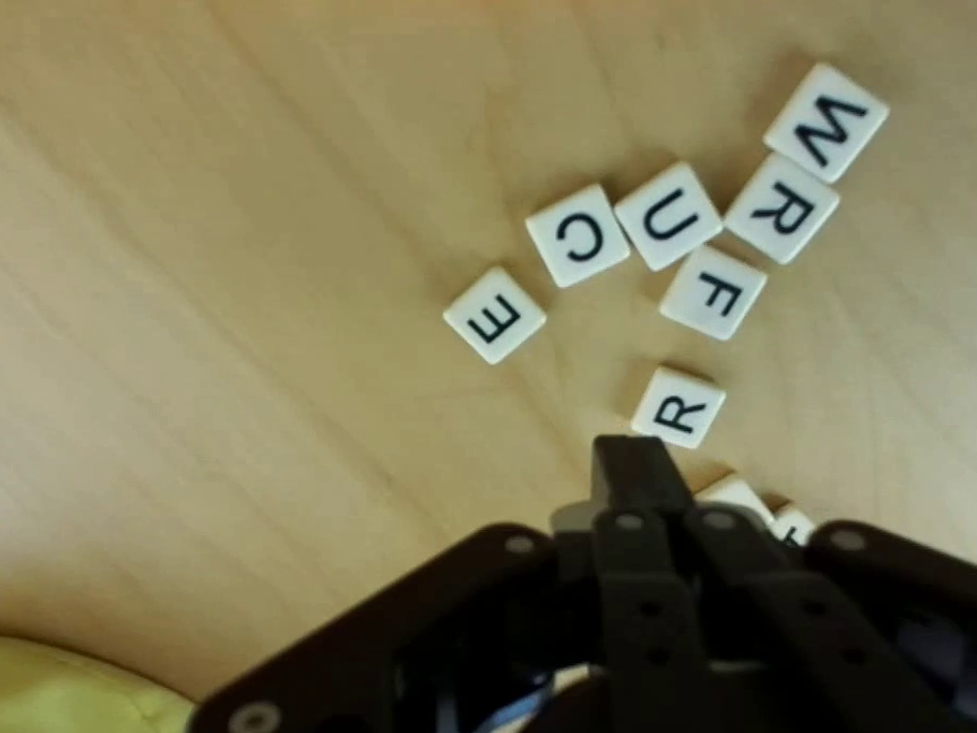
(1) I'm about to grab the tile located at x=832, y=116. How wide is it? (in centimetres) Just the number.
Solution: 1.9
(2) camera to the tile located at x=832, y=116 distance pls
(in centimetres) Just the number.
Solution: 16.5
